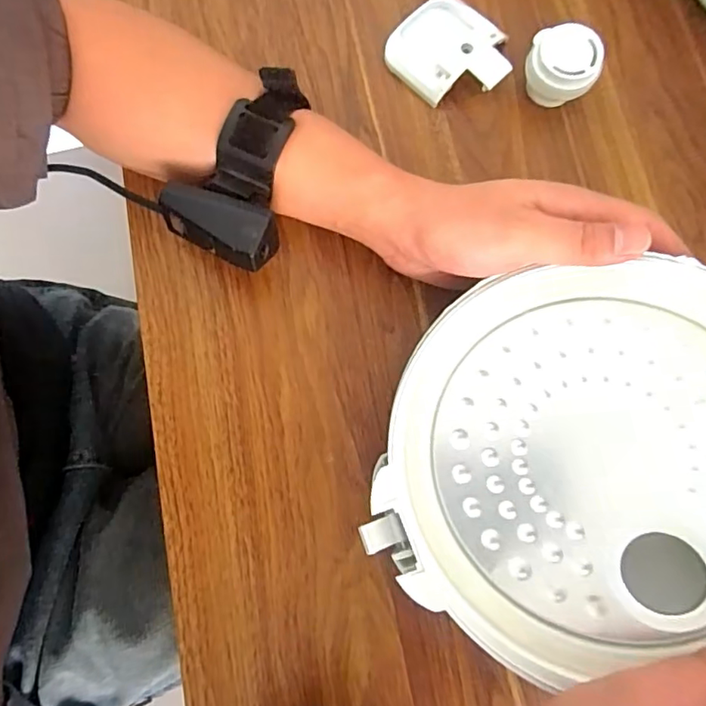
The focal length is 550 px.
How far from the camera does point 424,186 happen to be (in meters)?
0.290

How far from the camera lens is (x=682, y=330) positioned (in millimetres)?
278

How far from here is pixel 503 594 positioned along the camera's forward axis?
27.8 centimetres

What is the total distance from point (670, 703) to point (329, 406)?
0.197 m

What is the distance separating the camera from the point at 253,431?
32.7 cm

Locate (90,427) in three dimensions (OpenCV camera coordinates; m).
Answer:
(-0.201, 0.057, 0.410)

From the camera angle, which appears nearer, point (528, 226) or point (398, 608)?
point (528, 226)

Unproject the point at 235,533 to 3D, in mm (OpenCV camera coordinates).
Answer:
(-69, 103, 319)

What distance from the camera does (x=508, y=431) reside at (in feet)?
0.966

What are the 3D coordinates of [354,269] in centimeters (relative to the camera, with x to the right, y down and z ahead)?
(0.0, -5.3, 34.4)

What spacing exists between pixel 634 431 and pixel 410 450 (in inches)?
4.25

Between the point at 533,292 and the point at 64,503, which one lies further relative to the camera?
the point at 64,503

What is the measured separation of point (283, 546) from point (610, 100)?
0.361 meters

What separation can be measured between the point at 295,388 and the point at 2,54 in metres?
0.227

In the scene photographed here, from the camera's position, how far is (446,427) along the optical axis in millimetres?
301

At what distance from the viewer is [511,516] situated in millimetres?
286

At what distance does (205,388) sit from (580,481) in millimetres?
209

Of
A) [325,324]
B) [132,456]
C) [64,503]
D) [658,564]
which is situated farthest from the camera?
[132,456]

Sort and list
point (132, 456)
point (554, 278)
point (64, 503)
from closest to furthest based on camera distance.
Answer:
point (554, 278) → point (64, 503) → point (132, 456)

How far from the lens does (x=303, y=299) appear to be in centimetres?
34.2

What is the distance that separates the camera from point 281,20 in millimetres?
371

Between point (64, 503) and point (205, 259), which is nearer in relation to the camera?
point (205, 259)

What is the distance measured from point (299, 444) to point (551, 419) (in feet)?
0.456
